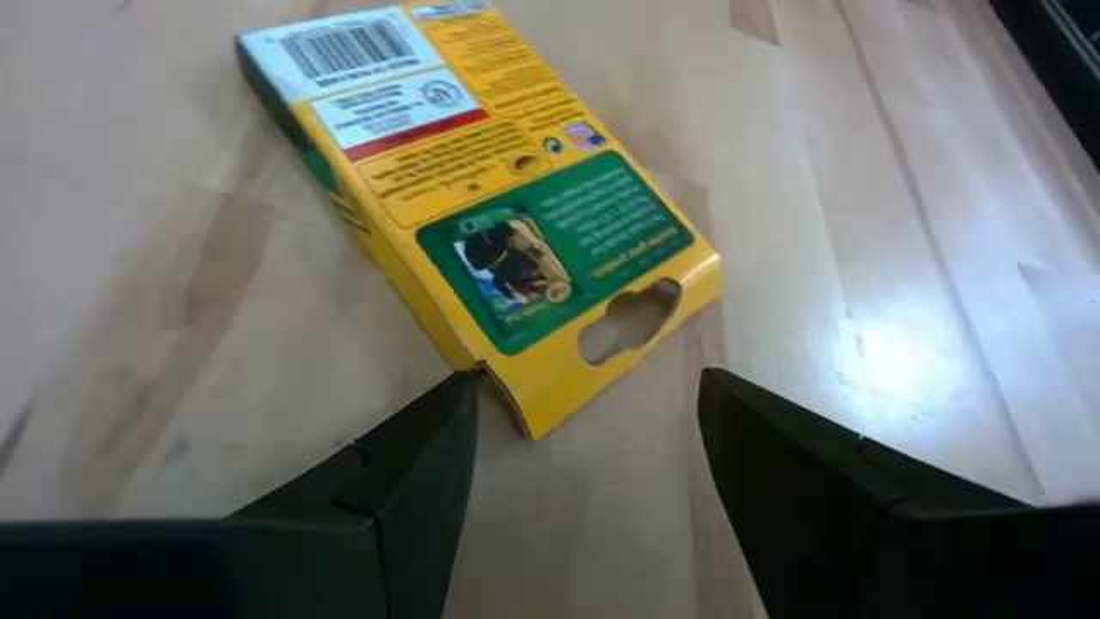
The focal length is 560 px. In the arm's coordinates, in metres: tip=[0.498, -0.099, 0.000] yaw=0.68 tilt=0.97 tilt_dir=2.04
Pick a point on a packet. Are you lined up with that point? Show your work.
Packet: pixel (473, 196)
Spot straight below the gripper: (584, 417)
Gap right in the image ≈ -0.029 m
Gap up in the image ≈ 0.042 m
Image right, in the arm's axes = (cos(yaw), sin(yaw)) = (cos(0.68), sin(0.68)) = (0.778, 0.629)
Image up, in the arm's axes = (-sin(yaw), cos(yaw)) = (-0.629, 0.778)
Move = gap right × image right + gap up × image up = -0.029 × (0.778, 0.629) + 0.042 × (-0.629, 0.778) = (-0.049, 0.014) m
Goal = tip + move = (0.498, -0.099) + (-0.049, 0.014) = (0.449, -0.085) m
Distance to move = √((-0.049)² + 0.014²) = 0.051 m
Lined up (within 0.02 m)? 0.051 ≥ 0.02, so no
